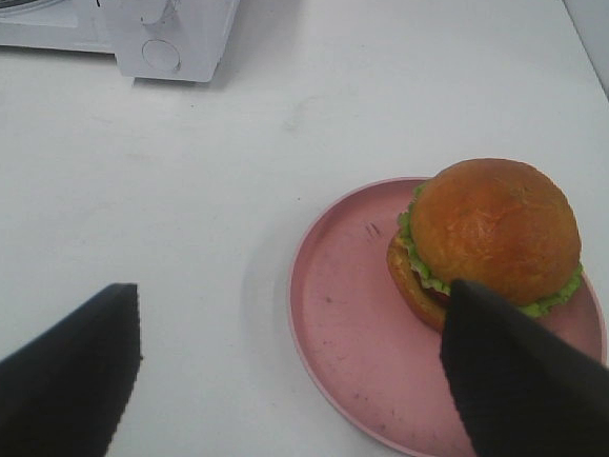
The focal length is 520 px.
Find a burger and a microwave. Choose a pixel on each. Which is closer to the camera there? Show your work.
Burger: pixel (491, 237), depth: about 31.0 cm
Microwave: pixel (166, 5), depth: about 45.4 cm
Compare the depths: 31.0 < 45.4
Answer: burger
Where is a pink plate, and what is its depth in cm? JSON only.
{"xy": [354, 320], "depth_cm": 37.2}
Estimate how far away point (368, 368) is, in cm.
35.1
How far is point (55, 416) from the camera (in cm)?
8.0
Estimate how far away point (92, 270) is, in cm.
40.3
